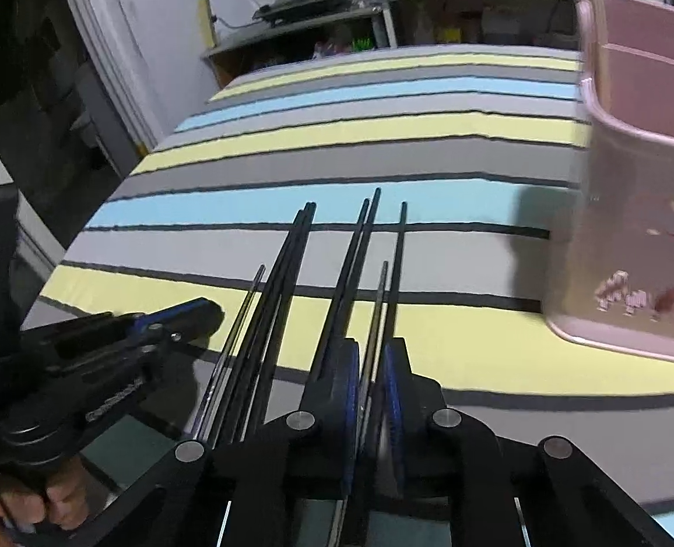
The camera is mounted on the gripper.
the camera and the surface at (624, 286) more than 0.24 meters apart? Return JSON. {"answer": false}
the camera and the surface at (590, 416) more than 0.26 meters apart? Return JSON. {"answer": false}
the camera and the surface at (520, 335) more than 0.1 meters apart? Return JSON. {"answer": true}
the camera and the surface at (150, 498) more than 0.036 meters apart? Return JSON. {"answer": true}
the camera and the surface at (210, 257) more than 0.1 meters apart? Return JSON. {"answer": true}
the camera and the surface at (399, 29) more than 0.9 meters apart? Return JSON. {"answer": true}
